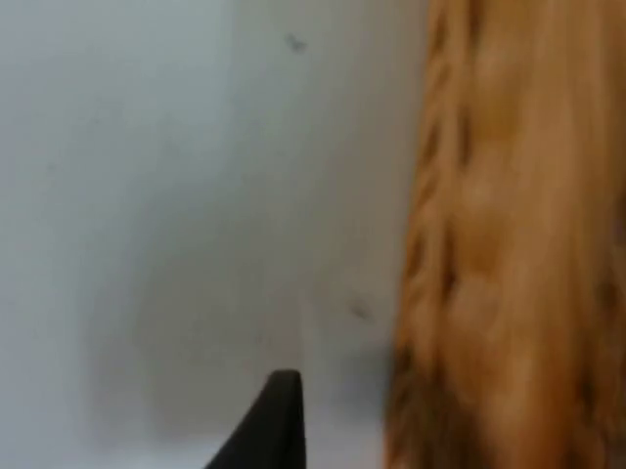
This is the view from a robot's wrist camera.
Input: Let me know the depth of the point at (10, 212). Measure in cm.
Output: approx. 10.0 centimetres
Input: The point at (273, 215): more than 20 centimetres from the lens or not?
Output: no
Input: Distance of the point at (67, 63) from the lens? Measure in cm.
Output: approx. 10.0 centimetres
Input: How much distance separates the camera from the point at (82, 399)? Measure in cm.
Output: approx. 11.2 centimetres
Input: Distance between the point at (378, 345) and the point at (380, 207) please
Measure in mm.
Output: approx. 33 millimetres
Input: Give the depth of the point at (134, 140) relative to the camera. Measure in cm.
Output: approx. 10.8 centimetres
